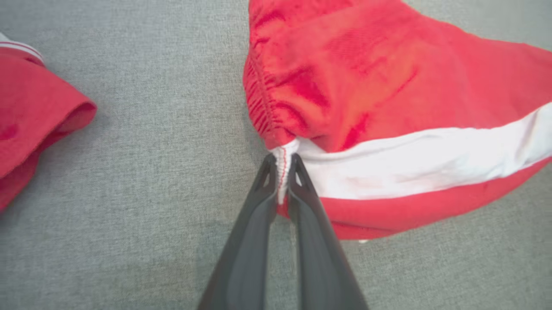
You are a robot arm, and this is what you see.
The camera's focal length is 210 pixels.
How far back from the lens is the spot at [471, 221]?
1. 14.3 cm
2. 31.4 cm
1. 14.3 cm
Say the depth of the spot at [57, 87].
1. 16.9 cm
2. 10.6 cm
2. 10.6 cm
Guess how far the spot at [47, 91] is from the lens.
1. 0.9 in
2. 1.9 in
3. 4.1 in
3. 4.1 in
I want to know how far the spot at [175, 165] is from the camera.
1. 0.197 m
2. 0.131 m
2. 0.131 m
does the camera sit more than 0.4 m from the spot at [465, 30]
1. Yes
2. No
2. No
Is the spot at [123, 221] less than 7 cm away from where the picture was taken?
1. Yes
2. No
2. No
